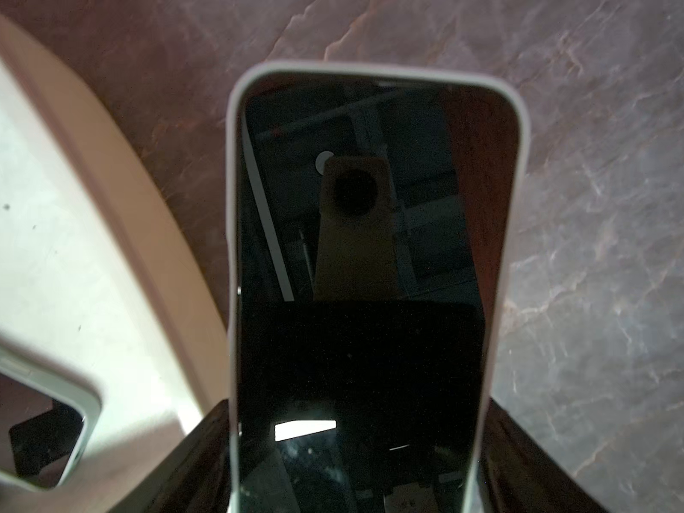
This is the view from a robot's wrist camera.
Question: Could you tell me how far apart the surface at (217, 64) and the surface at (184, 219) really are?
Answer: Approximately 7.9 cm

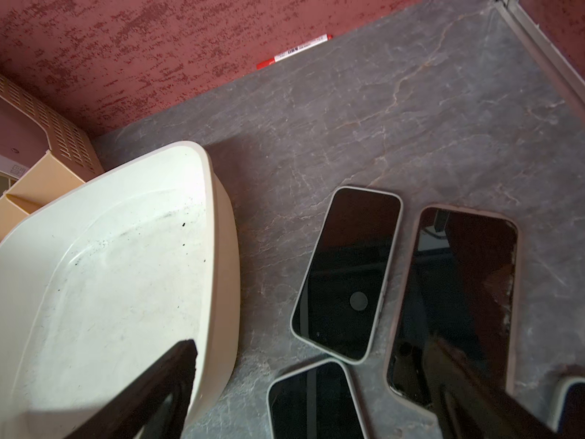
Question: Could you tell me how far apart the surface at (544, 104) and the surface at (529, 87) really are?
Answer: Approximately 2.5 cm

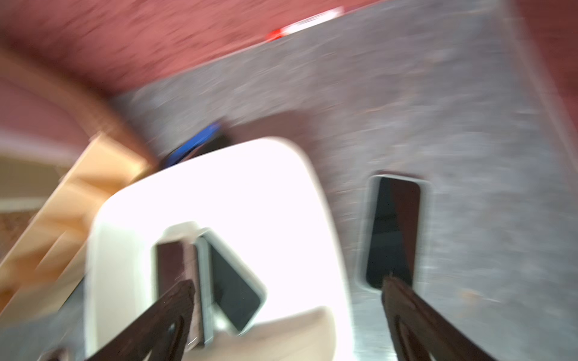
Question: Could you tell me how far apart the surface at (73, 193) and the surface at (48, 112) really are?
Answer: Approximately 12.7 cm

